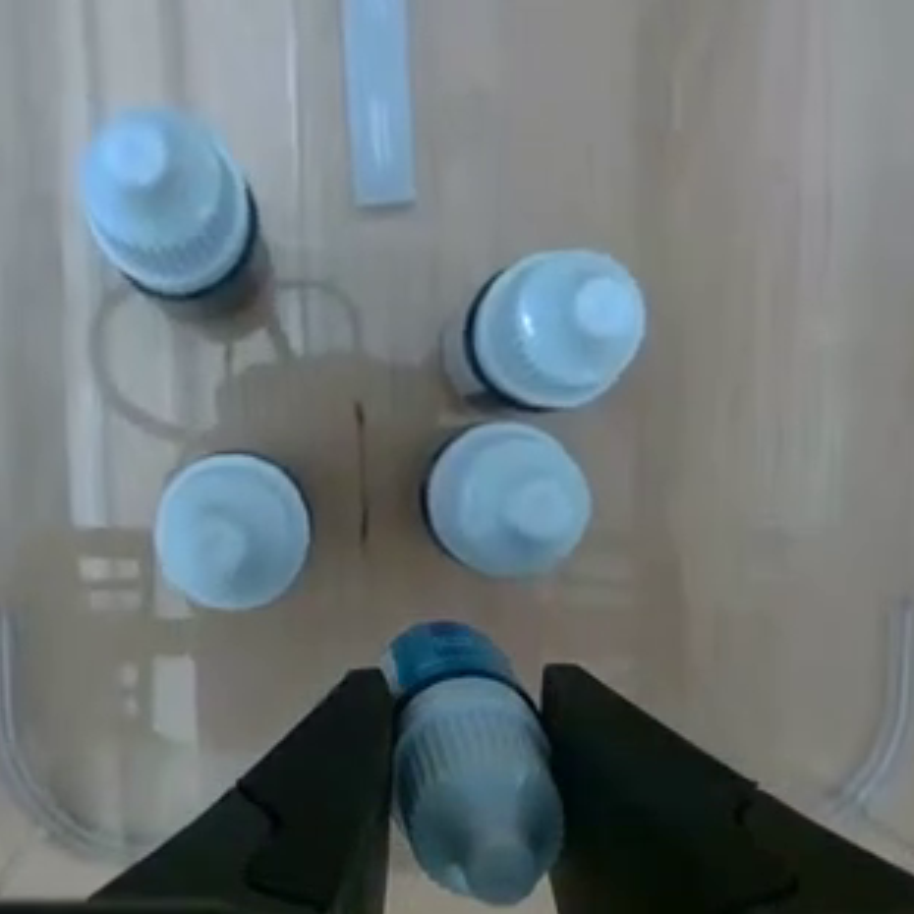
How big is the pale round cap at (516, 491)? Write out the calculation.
Physical size ~ 1.9 cm
Edge pixels: (452, 555), (563, 445)
Apparent size = sqrt((563 - 452)**2 + (555 - 445)**2) = 156 px
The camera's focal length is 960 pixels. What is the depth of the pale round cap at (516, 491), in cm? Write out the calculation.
Depth = focal length * physical size / apparent size = 960 * 1.9 / 156 = 11.7 cm
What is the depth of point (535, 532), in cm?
10.6
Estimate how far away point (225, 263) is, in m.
0.110
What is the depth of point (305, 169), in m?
0.139
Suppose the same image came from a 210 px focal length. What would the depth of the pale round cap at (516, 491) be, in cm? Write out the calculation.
Depth = focal length * physical size / apparent size = 210 * 1.9 / 156 = 2.6 cm
